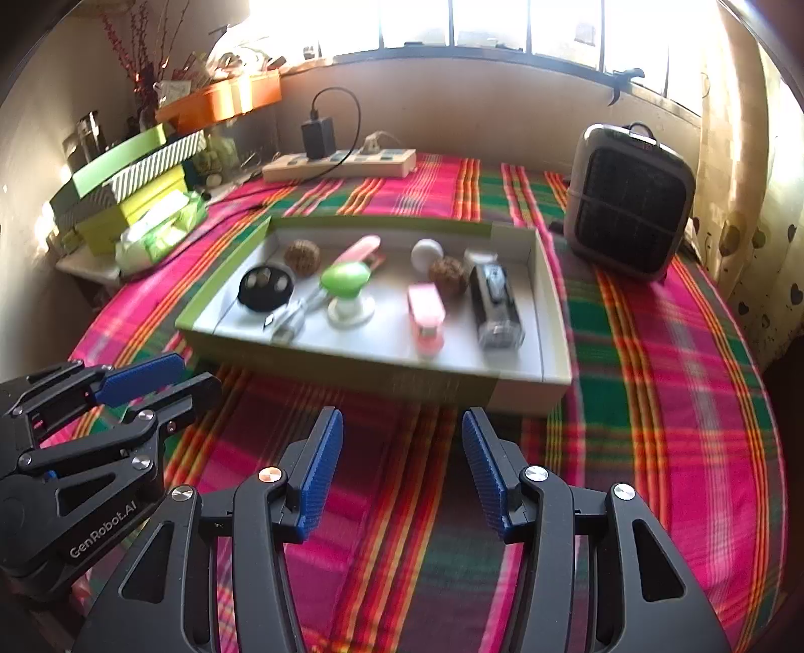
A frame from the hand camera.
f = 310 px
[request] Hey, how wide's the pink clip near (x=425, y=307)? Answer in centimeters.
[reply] 1.9 centimeters.
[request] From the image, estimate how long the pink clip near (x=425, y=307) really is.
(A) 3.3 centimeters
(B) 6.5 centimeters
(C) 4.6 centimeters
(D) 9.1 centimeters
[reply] C
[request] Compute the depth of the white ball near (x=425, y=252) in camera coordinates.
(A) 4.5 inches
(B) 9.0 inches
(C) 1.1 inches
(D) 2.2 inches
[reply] B
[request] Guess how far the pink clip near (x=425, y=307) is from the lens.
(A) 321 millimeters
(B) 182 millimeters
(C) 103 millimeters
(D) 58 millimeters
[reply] B
